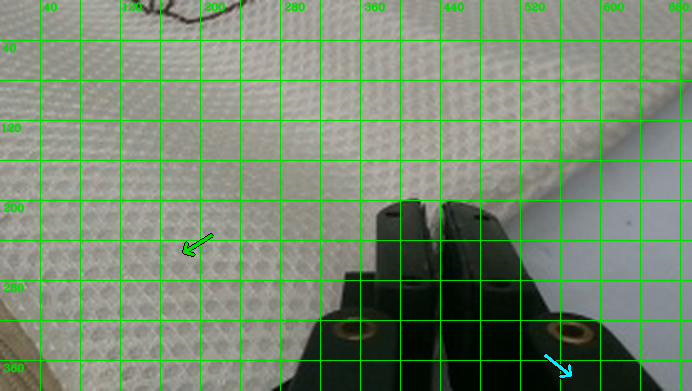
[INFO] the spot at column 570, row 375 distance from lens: 5.9 cm
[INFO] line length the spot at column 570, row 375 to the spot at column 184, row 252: 7.5 cm
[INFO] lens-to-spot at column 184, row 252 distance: 10.6 cm
